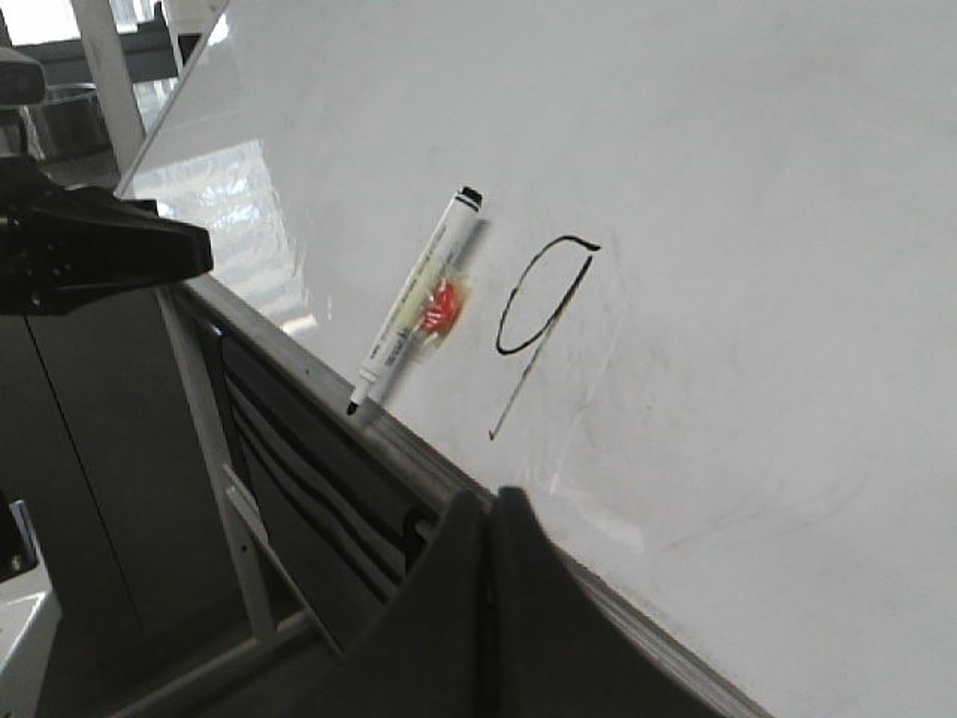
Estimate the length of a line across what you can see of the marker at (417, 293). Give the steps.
True size ≈ 14.0 cm
Edge pixels: (350, 414), (475, 191)
Size in pixels = √((475 - 350)² + (414 - 191)²) = 256 px
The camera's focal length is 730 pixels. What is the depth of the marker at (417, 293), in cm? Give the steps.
Depth = focal length × true size / size in pixels = 730 × 14.0 / 256 = 39.9 cm
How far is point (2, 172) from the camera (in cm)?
33.2
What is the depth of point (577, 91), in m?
0.401
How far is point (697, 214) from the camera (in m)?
0.322
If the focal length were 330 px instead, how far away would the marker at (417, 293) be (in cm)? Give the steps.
Depth = focal length × true size / size in pixels = 330 × 14.0 / 256 = 18.0 cm
